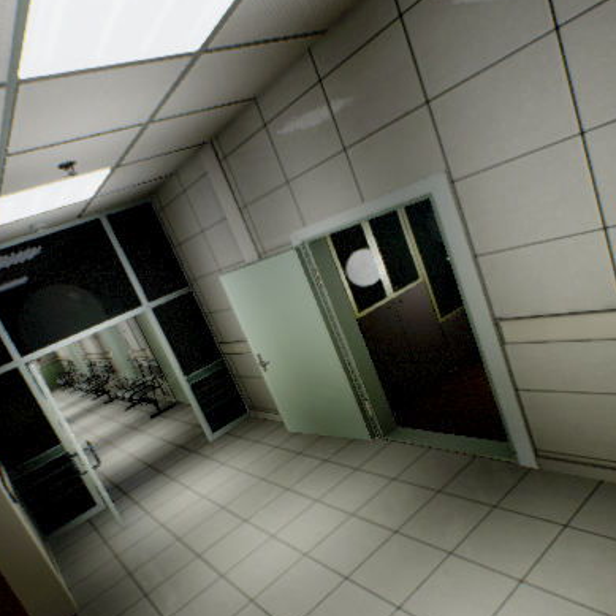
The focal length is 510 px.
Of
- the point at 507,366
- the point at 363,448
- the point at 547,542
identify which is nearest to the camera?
the point at 547,542

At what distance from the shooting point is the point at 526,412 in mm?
3468

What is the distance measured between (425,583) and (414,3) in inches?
132

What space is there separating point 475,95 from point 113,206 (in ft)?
15.8

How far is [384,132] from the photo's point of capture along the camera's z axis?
11.5ft

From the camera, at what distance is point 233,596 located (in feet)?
11.4

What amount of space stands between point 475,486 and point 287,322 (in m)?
2.43

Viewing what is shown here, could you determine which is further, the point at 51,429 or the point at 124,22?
the point at 51,429

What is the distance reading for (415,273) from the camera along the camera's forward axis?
5705 mm

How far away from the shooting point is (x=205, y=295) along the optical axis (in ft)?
22.5

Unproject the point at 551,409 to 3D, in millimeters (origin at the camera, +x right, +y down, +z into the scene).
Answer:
(1625, 685, 3296)

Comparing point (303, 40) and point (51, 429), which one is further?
point (51, 429)

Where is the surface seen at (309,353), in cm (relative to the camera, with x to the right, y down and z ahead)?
(2, 49, 513)

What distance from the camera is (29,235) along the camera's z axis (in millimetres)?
5986

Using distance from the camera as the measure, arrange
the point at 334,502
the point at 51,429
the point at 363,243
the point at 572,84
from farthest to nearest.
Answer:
the point at 51,429 → the point at 363,243 → the point at 334,502 → the point at 572,84

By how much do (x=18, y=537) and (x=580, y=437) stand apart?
4251mm

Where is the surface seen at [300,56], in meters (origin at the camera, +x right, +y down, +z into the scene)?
(-0.05, -1.75, 3.78)

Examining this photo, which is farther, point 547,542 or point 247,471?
point 247,471

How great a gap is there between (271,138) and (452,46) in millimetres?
1879

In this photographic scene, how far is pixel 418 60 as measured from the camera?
312 centimetres

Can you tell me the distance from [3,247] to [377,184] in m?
4.44

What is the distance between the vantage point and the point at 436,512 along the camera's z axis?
351 cm

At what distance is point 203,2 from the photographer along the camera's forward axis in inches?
97.4
